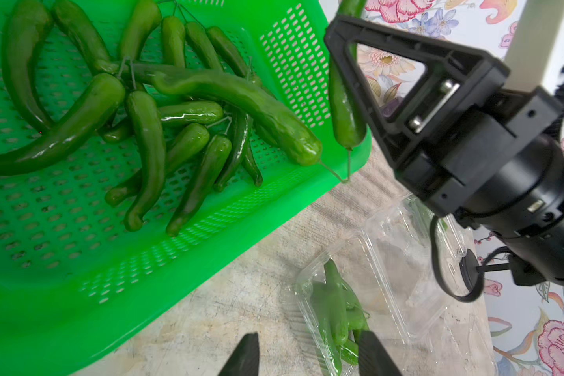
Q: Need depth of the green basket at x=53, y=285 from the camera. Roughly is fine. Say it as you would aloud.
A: seventeen centimetres
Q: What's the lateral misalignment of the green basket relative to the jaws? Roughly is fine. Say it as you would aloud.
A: sixteen centimetres left
